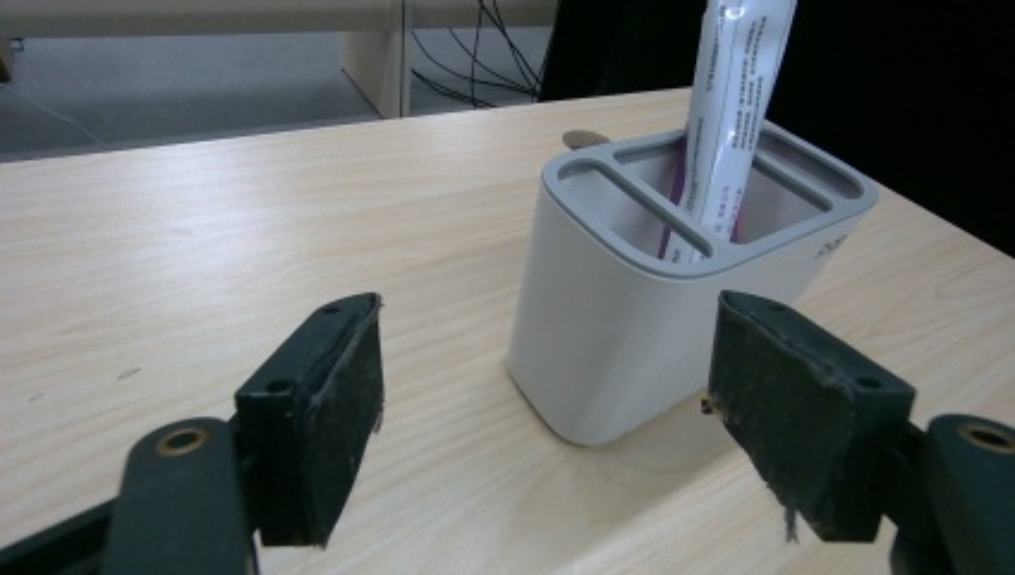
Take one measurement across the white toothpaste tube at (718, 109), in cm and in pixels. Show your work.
True span ≈ 3.0 cm
Opposite edges: (692, 103), (762, 120)
Span in the image = √((762 - 692)² + (120 - 103)²) = 72 px
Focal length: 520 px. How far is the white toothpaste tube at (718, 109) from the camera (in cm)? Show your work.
Depth = focal length × true span / span in the image = 520 × 3.0 / 72 = 21.7 cm
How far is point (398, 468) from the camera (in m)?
0.218
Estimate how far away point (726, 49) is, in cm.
21.0
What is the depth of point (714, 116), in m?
0.215
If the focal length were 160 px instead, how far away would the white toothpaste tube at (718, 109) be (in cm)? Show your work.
Depth = focal length × true span / span in the image = 160 × 3.0 / 72 = 6.7 cm
